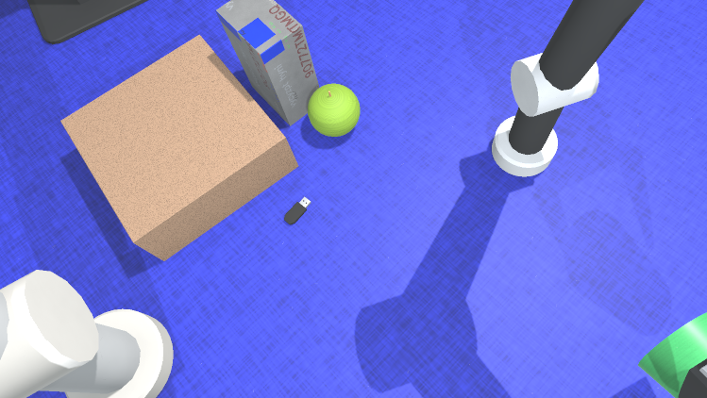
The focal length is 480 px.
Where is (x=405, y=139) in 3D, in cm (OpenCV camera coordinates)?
(7.7, -8.8, 70.9)

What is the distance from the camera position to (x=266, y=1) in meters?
0.625

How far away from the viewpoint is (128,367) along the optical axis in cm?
56.5

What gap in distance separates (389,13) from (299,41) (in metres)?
0.251

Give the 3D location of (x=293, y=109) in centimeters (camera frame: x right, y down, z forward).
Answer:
(-8.8, -13.1, 71.3)

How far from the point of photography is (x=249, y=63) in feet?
2.211

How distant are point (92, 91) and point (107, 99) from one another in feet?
0.485

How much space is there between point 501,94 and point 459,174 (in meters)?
0.149

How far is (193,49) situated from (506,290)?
0.551 metres

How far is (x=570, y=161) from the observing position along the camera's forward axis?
2.189 feet

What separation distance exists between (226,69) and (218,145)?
0.406ft

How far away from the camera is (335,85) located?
0.682m

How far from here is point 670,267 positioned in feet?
1.955

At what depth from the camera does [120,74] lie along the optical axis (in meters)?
0.814

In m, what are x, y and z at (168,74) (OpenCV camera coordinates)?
(-0.262, -0.176, 0.696)

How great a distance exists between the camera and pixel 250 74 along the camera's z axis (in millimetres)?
717

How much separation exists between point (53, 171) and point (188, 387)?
40.4cm

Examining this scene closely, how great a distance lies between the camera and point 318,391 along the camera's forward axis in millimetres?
583
